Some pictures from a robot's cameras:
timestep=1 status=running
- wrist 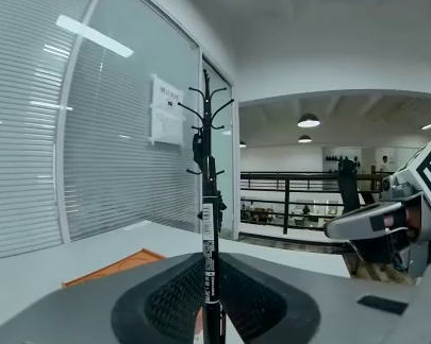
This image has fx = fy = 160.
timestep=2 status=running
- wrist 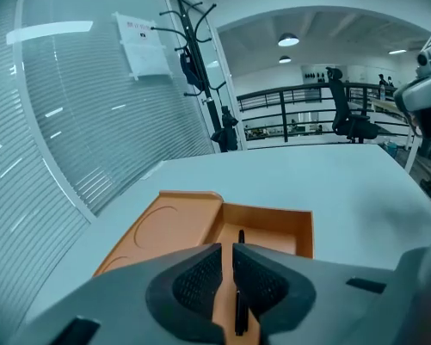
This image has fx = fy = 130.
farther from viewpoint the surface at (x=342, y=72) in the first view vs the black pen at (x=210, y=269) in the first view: the surface at (x=342, y=72) in the first view
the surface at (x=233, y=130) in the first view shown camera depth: 2.33 metres
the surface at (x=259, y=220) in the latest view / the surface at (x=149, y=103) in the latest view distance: 0.84 metres
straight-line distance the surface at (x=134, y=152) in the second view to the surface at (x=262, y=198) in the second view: 0.65 metres
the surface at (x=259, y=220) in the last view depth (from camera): 0.18 metres
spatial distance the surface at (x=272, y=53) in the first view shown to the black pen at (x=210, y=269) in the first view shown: 2.98 metres
